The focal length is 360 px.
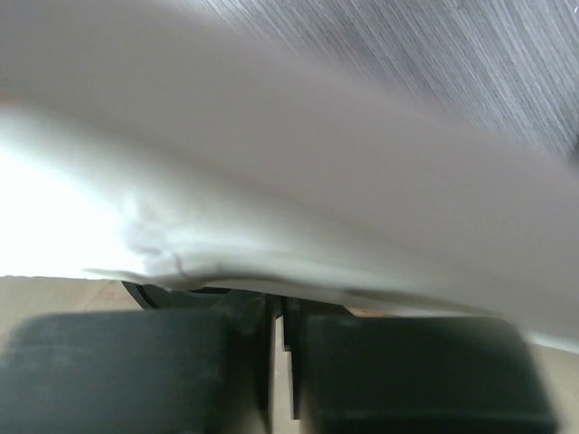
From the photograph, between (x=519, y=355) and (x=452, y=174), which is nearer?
(x=519, y=355)

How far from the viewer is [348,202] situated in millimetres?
270

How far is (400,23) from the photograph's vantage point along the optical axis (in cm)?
22.6

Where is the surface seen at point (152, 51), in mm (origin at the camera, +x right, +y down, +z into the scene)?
(-92, -109, 233)

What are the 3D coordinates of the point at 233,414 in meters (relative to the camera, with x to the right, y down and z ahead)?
(-0.007, 0.024, 0.042)

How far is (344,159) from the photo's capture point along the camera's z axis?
25.9 centimetres

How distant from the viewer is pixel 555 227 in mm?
274

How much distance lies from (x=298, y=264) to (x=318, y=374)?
3.79 inches

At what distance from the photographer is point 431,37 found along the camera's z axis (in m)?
0.229

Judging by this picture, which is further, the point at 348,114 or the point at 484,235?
the point at 484,235

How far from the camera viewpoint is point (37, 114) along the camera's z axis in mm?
249

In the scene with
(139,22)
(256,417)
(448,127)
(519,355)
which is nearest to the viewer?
(519,355)

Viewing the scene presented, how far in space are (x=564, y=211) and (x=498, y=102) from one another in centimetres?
10.2

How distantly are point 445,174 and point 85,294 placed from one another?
31.3 cm

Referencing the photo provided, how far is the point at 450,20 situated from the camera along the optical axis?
0.737ft

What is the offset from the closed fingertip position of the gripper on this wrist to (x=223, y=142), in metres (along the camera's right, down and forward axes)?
(-0.045, -0.071, 0.102)

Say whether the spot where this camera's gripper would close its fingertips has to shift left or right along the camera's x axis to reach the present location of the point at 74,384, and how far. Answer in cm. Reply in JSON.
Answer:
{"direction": "left", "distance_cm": 1.6}

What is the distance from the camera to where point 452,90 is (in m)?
0.240

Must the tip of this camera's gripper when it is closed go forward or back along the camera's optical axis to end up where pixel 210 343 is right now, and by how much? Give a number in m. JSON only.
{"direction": "back", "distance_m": 0.117}

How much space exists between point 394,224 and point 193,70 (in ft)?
0.610

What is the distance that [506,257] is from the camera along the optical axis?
0.289 meters

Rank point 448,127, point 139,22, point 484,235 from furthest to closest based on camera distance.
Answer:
point 484,235 → point 448,127 → point 139,22

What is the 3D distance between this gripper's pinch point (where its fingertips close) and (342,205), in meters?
0.130

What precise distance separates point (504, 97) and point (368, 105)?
9.3cm

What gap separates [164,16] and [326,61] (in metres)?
0.109

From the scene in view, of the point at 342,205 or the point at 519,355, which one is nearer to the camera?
the point at 519,355

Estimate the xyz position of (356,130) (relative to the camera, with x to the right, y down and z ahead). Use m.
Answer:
(0.047, -0.061, 0.251)
